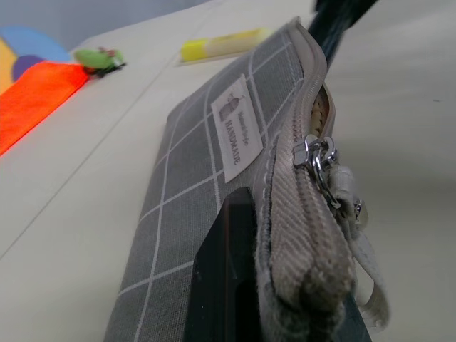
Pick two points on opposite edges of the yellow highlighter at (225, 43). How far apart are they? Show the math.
Real span ≈ 2.2 cm
Edge pixels: (224, 35), (227, 53)
Apparent span = √((227 - 224)² + (53 - 35)²) = 18 px
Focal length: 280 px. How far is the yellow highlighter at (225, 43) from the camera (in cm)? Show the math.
Distance = focal length × real span / apparent span = 280 × 2.2 / 18 = 34.2 cm
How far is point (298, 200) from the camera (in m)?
0.061
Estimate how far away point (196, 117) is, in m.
0.174
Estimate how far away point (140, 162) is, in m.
0.219
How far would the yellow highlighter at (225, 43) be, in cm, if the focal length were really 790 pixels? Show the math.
Distance = focal length × real span / apparent span = 790 × 2.2 / 18 = 96.6 cm
